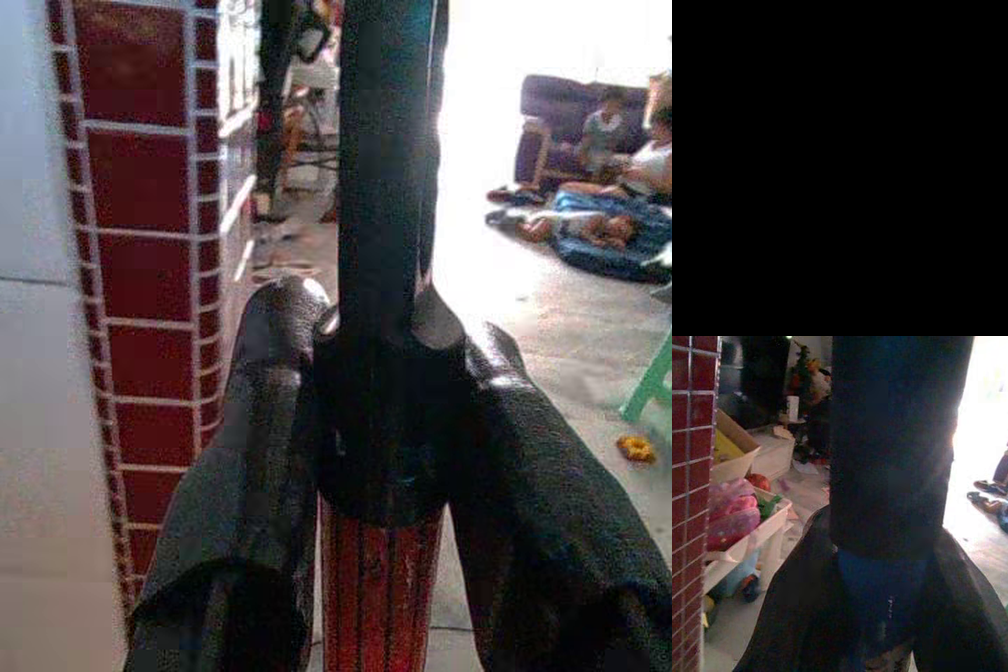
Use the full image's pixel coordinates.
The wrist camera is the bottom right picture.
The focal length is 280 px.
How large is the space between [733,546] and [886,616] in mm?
761

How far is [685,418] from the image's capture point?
0.361 metres

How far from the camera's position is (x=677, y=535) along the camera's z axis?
1.410 feet

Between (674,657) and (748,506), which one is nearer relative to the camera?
(674,657)

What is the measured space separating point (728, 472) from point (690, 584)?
17.71 inches

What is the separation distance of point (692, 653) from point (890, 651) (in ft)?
2.274

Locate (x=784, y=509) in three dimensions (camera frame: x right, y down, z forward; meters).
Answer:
(-0.189, 0.018, 0.991)

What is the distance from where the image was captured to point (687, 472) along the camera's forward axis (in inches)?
15.79

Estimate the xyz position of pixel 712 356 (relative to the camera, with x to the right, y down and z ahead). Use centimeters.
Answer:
(-16.3, -19.0, 36.6)

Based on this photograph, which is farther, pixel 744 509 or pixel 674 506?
pixel 744 509

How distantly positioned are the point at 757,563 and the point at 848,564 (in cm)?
112.2

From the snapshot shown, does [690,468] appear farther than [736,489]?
No

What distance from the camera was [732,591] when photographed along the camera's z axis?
1.054m

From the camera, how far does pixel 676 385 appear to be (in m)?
0.329

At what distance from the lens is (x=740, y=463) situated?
0.903 metres

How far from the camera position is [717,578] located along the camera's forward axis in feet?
2.406

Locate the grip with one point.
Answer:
[896,441]

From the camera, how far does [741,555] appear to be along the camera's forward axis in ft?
2.619
